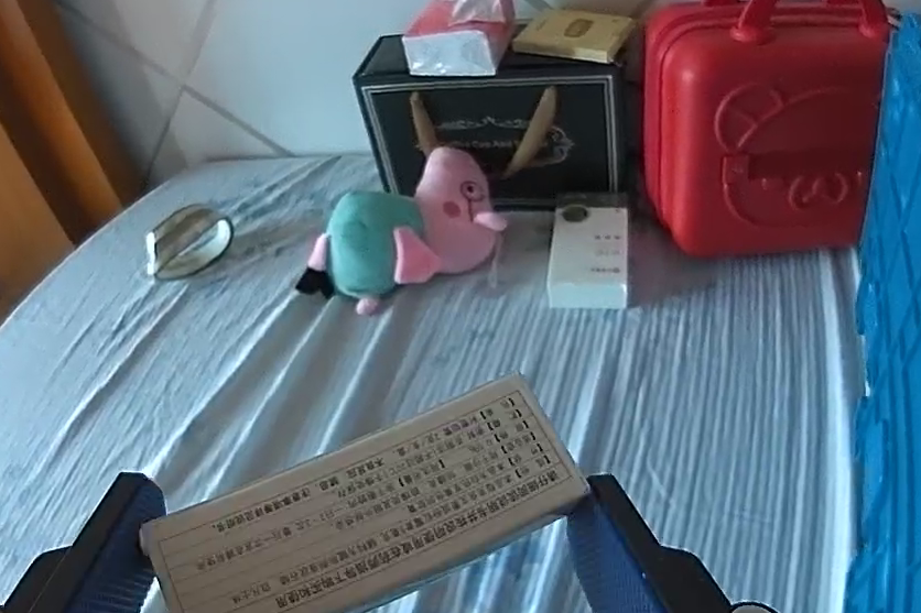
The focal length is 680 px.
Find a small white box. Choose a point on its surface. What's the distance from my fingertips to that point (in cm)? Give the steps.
Where the fingertips would meet: at (374, 490), depth ≈ 12.9 cm
Small white box: at (588, 251), depth ≈ 62.8 cm
Forward = object depth - fingertip depth = 62.8 - 12.9 = 49.9 cm
Right of the fingertips ≈ 21.0 cm
Down from the fingertips ≈ -8.7 cm
Distance = sqrt(forward^2 + right^2 + down^2) = sqrt(49.9^2 + 21.0^2 + (-8.7)^2) = 54.8 cm
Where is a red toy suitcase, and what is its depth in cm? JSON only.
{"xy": [757, 135], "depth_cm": 49.9}
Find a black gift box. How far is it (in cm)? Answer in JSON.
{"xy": [492, 124], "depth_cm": 67.6}
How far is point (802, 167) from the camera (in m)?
0.51
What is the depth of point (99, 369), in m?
0.74
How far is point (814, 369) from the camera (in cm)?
50.4
